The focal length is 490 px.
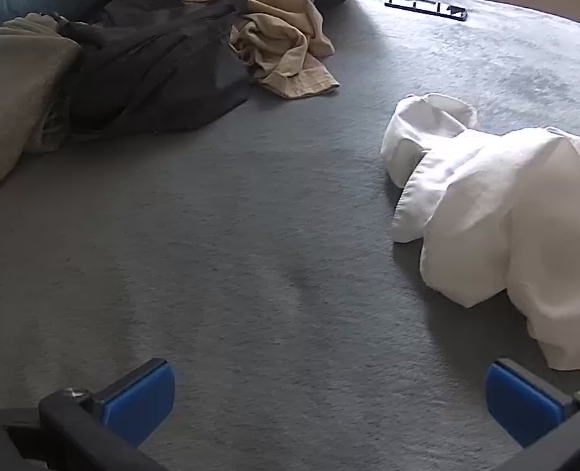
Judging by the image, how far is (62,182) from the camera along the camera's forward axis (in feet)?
1.617

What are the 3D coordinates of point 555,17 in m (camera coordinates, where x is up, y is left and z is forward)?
(0.492, -0.576, 0.895)

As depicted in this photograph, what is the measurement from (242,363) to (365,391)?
92 millimetres

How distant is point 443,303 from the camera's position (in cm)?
38.8

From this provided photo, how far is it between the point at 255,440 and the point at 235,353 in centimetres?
7.0

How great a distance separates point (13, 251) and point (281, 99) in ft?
1.176

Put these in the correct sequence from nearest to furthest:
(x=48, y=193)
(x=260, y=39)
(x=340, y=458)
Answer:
(x=340, y=458) < (x=48, y=193) < (x=260, y=39)

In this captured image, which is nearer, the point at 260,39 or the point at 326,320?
the point at 326,320

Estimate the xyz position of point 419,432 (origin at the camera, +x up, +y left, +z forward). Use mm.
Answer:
(-137, -88, 313)

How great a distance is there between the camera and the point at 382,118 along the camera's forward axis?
569 mm

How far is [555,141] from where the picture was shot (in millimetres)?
366

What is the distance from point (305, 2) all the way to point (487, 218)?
0.464 meters

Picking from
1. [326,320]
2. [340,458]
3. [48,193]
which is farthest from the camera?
[48,193]

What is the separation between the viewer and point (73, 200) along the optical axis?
47.3cm

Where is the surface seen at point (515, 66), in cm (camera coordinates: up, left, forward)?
(27.5, -35.5, 69.4)

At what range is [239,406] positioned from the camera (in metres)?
0.327

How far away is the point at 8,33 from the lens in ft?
1.828

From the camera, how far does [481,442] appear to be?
1.000 ft

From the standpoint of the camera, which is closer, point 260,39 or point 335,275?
point 335,275

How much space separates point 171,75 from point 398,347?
38.4cm

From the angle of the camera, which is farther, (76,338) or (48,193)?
(48,193)

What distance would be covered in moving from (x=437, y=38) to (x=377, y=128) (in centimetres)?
31.7

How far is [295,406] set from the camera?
32.8 cm
